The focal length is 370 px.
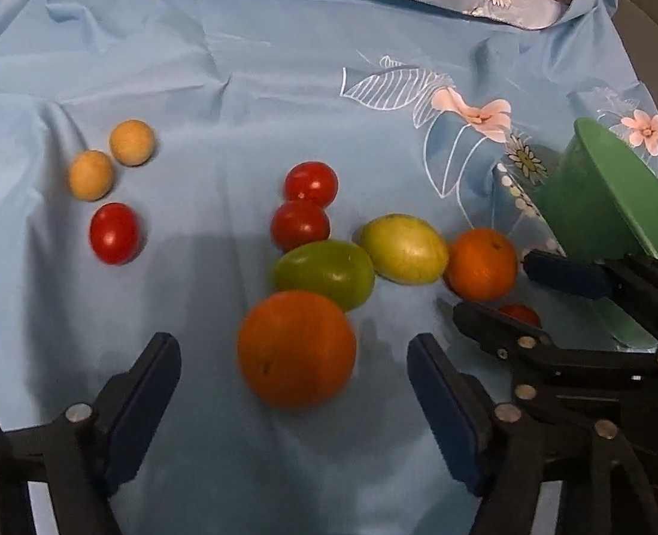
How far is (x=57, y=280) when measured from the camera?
0.127 metres

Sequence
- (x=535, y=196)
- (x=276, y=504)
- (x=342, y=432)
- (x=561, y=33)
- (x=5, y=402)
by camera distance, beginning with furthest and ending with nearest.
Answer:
1. (x=561, y=33)
2. (x=535, y=196)
3. (x=342, y=432)
4. (x=276, y=504)
5. (x=5, y=402)

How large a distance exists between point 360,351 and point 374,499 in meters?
0.069

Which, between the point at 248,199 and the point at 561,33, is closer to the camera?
the point at 248,199

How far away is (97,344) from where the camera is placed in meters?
0.131

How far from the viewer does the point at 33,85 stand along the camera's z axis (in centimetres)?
18.2

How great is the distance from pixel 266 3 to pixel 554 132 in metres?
0.391

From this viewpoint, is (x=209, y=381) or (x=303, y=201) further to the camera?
(x=303, y=201)

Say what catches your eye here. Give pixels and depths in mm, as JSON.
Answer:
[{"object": "large orange", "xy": [295, 348], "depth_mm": 121}, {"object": "green fruit", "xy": [323, 274], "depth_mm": 153}, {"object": "yellow-green fruit", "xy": [403, 248], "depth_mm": 174}, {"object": "blue floral cloth", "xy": [238, 79], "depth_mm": 204}]

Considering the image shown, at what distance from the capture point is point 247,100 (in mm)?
211

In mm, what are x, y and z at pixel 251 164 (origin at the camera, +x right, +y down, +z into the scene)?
(-46, -61, 208)

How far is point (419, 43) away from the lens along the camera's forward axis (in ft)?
1.215

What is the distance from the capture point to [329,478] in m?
0.134

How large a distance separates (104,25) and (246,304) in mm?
288

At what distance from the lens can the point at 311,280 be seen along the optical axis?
0.153m

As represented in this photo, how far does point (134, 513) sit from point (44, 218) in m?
0.129

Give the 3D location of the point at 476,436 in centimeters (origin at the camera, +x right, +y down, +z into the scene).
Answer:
(3.3, 3.8, 7.1)

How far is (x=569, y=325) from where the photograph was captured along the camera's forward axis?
0.189 meters
